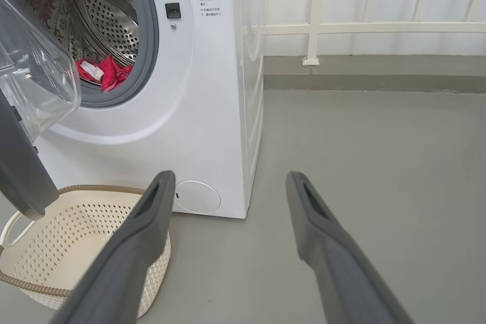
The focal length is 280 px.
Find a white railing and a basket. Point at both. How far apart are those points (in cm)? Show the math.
White railing: pixel (314, 28), depth ≈ 125.8 cm
Basket: pixel (39, 263), depth ≈ 59.7 cm
Offset in the image plane ≈ 114.6 cm
Depth offset = 125.8 − 59.7 = 66.1 cm
Total distance = √(offset in the image plane² + depth offset²) = √(114.6² + 66.1²) = 132.3 cm
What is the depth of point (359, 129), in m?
0.981
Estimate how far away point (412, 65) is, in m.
1.212
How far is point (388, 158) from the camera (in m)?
0.833
